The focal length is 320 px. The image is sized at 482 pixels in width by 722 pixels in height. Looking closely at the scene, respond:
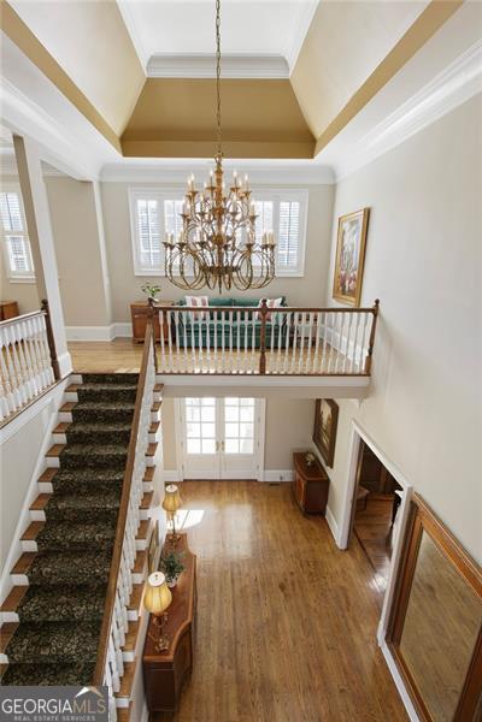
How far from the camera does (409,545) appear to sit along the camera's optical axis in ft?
9.80

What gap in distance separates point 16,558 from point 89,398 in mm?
1674

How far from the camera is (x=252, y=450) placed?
6.26 m

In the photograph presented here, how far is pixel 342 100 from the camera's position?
3420 mm

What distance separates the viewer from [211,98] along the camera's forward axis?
13.5ft

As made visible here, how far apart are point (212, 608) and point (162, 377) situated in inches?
114

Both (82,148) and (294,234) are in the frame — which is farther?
(294,234)

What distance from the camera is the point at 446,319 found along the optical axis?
2.42 meters

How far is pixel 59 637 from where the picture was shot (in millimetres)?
2578

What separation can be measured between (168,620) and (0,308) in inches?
204

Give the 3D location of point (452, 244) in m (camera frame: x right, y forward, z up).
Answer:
(1.57, 2.36, 0.86)

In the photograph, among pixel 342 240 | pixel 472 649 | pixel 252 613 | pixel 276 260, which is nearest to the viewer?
pixel 472 649

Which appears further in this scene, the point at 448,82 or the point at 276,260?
the point at 276,260

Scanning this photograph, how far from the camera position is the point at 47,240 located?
3541mm

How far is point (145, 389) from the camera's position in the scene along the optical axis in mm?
3301

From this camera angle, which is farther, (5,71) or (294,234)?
(294,234)

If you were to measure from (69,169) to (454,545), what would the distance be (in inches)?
227

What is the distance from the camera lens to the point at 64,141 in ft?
12.5

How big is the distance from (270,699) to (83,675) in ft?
5.87

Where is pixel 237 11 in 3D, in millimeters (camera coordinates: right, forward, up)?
(-29, 3096, 3406)

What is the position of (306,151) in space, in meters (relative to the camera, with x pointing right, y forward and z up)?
(0.96, 4.66, 3.08)

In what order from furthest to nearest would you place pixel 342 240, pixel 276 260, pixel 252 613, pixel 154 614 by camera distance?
pixel 276 260, pixel 342 240, pixel 252 613, pixel 154 614

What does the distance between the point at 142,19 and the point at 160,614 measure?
5.68 metres
